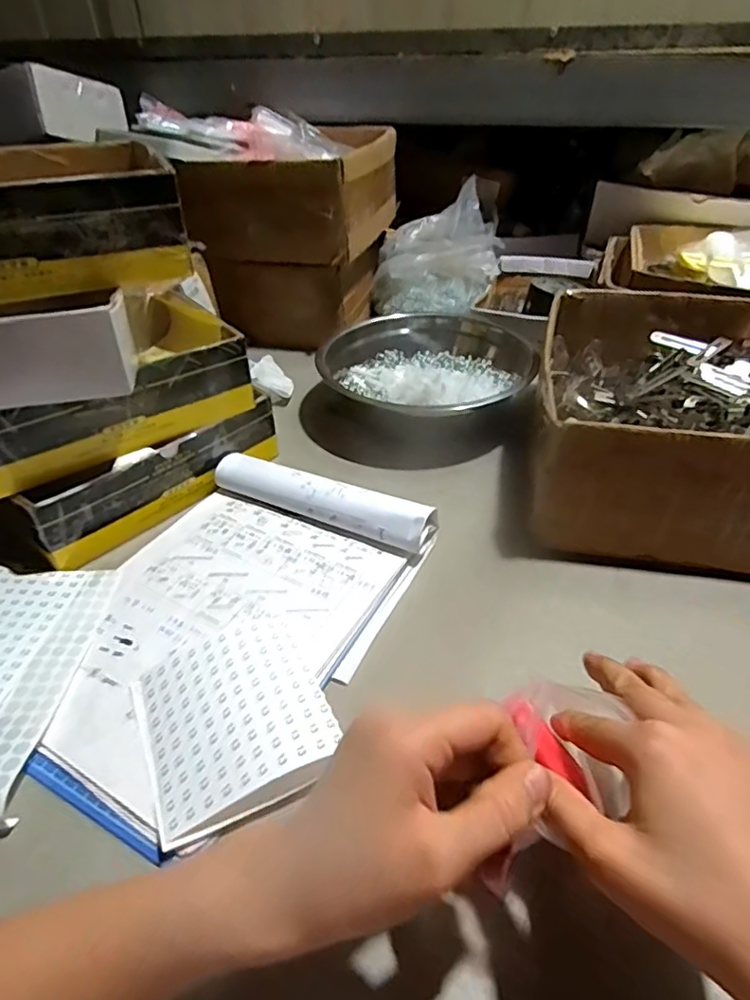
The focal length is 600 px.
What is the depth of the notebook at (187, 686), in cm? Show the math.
Endpoints: (321, 475), (139, 854)
Real span ≈ 32.8 cm
Apparent span = √((321 - 139)² + (854 - 475)²) = 420 px
Distance = focal length · real span / apparent span = 600 · 32.8 / 420 = 46.9 cm
